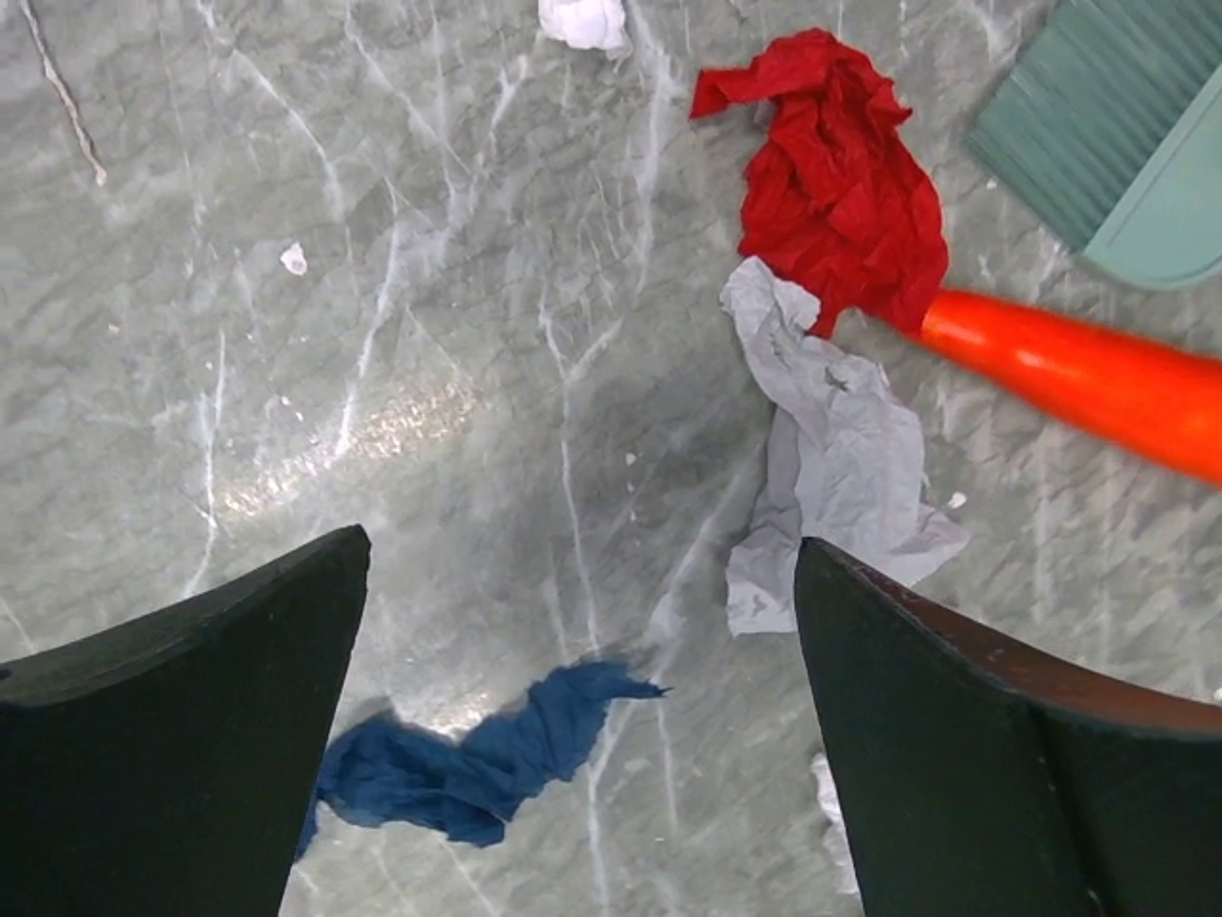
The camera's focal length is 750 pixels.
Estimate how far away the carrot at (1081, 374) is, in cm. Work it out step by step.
Real size ~ 3.5 cm
Edge pixels: (1065, 421), (1099, 328)
Size in the image = sqrt((1099 - 1065)**2 + (421 - 328)**2) = 99 px
Depth = focal length * real size / size in the image = 750 * 3.5 / 99 = 26.5 cm
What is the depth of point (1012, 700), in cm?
7.3
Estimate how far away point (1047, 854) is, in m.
0.066
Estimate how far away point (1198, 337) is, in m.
0.294
